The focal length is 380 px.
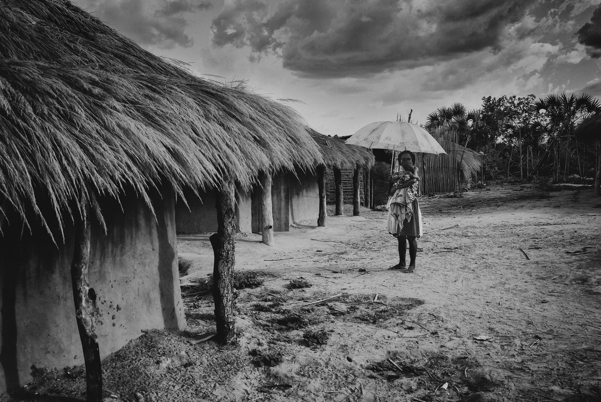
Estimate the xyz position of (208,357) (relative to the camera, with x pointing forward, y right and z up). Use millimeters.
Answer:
(2957, -709, -1208)

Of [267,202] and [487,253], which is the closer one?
[487,253]

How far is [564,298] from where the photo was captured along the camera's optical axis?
162 inches

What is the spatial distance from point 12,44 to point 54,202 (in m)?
1.31

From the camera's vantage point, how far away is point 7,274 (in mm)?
2191

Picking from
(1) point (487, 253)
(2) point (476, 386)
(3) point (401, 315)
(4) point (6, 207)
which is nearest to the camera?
(4) point (6, 207)

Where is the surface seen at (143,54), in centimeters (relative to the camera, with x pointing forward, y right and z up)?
(343, -141, 132)

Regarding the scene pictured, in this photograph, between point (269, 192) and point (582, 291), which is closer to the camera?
point (582, 291)

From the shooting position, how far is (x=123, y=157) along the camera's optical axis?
2.18 metres

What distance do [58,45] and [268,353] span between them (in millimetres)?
2784

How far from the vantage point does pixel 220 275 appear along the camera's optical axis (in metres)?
3.21

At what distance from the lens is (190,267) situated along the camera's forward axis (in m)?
6.03

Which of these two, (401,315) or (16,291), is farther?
(401,315)

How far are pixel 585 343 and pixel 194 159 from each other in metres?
3.34

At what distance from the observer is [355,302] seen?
14.1ft

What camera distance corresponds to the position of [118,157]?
2184 millimetres

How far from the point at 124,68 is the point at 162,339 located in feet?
6.89

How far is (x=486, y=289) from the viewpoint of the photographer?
462cm

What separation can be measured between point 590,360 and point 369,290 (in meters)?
2.30

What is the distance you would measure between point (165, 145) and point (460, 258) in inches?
207

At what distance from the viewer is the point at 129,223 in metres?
2.85

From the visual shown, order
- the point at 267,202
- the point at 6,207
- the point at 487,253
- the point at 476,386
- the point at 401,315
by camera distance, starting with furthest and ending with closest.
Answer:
the point at 267,202 > the point at 487,253 > the point at 401,315 > the point at 476,386 > the point at 6,207

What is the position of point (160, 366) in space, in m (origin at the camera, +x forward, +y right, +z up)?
(2.72, -1.00, -1.18)
